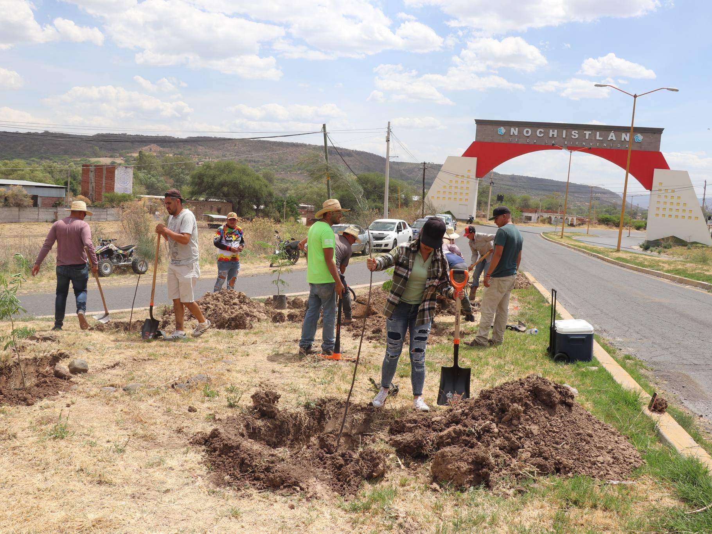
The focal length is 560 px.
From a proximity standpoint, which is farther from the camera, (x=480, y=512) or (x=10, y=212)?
(x=10, y=212)

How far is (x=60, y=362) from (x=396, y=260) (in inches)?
140

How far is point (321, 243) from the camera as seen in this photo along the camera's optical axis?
6.38 meters

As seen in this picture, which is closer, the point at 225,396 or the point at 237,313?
the point at 225,396

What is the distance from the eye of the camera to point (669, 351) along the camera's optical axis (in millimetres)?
8107

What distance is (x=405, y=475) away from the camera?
12.6 ft

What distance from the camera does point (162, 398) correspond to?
4867mm

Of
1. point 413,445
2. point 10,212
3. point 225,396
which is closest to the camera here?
point 413,445

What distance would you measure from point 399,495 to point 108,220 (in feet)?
147

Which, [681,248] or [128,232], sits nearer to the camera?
[128,232]

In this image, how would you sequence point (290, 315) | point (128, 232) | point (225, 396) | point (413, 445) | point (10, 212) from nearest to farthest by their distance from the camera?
point (413, 445), point (225, 396), point (290, 315), point (128, 232), point (10, 212)

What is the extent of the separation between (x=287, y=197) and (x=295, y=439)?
59422 mm

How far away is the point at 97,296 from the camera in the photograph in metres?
11.0

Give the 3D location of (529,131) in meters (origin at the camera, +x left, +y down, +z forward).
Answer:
(-12.84, -10.02, 41.75)

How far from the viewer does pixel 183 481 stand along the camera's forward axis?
3.53 metres

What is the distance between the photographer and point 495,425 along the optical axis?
166 inches

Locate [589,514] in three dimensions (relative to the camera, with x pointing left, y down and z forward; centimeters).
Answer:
(-135, 143, 326)

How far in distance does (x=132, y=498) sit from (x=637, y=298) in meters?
13.4

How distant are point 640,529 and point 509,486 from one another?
0.80 m

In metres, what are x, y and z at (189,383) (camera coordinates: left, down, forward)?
(1.54, 1.08, 5.21)

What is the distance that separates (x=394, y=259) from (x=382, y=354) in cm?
245

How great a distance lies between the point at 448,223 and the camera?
31.1 metres

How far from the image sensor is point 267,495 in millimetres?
3469
